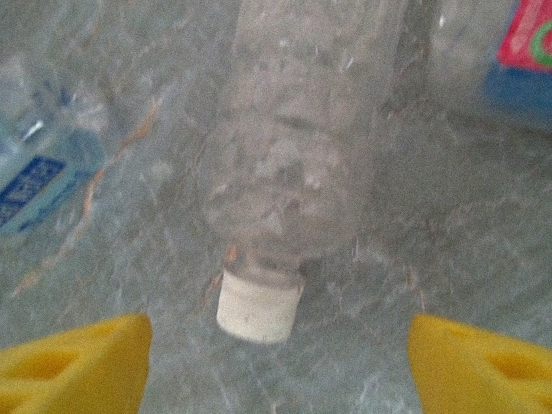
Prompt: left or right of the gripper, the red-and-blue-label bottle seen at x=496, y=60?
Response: right

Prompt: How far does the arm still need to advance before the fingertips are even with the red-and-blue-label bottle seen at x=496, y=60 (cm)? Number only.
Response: 3.1

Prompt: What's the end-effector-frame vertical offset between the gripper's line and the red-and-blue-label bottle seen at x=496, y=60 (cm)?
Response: 6.8 up

